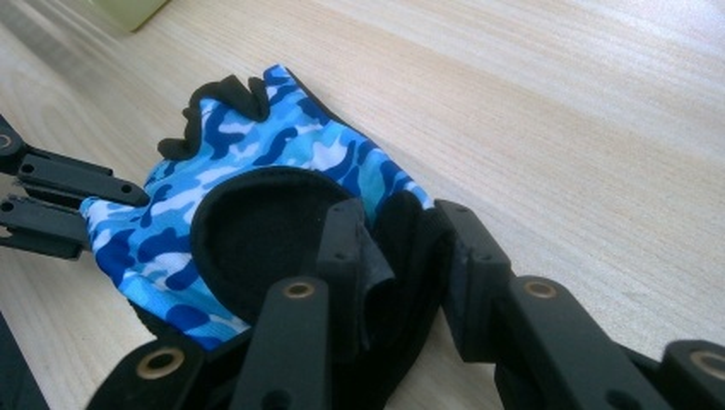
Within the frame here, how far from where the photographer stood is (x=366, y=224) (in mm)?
97

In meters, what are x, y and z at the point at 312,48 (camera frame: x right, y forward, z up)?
(-0.023, 0.168, 0.071)

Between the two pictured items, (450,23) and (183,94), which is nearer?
(450,23)

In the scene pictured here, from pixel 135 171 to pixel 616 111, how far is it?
7.49 inches

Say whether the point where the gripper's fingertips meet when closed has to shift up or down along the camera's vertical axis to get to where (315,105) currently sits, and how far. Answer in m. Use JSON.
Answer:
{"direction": "up", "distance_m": 0.039}

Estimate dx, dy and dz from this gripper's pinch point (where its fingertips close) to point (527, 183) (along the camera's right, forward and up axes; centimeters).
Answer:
(4.5, 0.8, 1.3)

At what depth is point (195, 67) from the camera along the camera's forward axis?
18.3cm

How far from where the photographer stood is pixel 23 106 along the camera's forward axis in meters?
0.205

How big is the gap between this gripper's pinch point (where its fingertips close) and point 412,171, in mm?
28

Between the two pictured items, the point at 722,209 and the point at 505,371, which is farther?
the point at 722,209

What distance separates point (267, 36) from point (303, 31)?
0.061ft

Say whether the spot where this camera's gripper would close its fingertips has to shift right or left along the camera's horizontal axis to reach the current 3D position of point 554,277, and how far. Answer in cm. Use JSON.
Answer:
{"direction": "right", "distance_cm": 4.7}

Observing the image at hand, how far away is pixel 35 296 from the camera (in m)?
0.151

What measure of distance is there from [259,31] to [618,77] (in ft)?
0.508

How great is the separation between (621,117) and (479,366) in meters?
0.092

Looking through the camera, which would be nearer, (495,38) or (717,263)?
(717,263)

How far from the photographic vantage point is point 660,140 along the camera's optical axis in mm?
115

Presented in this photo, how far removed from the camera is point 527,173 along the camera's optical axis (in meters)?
0.121

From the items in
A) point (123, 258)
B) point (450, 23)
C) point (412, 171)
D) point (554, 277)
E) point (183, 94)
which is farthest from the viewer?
point (183, 94)

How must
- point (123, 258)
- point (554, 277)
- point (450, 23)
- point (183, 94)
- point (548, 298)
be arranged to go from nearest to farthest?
point (548, 298) → point (123, 258) → point (554, 277) → point (450, 23) → point (183, 94)

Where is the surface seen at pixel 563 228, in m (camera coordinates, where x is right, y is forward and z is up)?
(0.061, 0.112, -0.007)

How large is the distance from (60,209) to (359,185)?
0.090 m

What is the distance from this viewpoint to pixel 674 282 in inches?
3.91

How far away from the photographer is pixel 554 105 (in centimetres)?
12.8

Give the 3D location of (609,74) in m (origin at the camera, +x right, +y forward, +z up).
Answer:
(0.086, 0.128, 0.045)

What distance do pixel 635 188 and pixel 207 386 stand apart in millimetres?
124

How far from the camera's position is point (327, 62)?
0.162 meters
